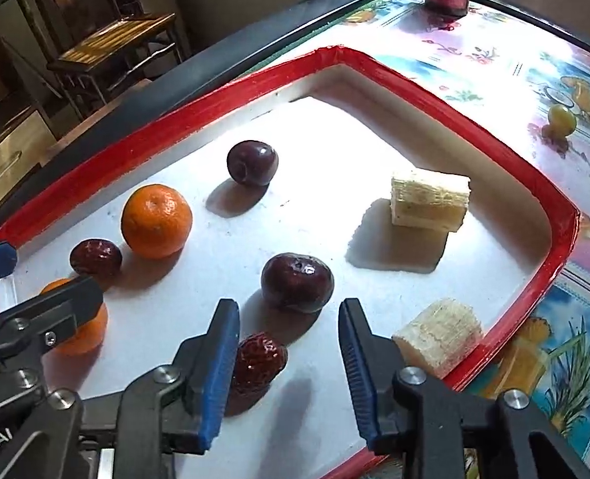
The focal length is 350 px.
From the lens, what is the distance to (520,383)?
0.123m

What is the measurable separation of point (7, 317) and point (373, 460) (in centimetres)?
12.2

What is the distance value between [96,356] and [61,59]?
138.8 cm

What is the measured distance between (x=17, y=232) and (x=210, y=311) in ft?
0.455

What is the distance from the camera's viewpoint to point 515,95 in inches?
8.99

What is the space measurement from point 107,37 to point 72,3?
252mm

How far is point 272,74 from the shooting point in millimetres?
213

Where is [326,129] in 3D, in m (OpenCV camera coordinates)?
(0.020, -0.068, 0.211)

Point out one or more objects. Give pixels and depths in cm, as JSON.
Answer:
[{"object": "wrinkled date", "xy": [259, 359], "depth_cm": 12.5}, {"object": "red-rimmed white tray", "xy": [462, 119], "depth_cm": 17.4}]

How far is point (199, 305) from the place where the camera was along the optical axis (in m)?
0.156

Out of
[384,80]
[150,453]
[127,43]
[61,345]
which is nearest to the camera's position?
[150,453]

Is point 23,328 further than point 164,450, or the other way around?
point 23,328

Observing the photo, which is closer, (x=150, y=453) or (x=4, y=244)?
(x=150, y=453)

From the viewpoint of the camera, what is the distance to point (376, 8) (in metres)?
0.327

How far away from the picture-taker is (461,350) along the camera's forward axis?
0.370ft

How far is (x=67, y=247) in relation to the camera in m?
0.181

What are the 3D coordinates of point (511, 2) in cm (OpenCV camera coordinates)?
(31.1, -32.9, 34.1)

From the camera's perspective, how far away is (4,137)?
3.392ft
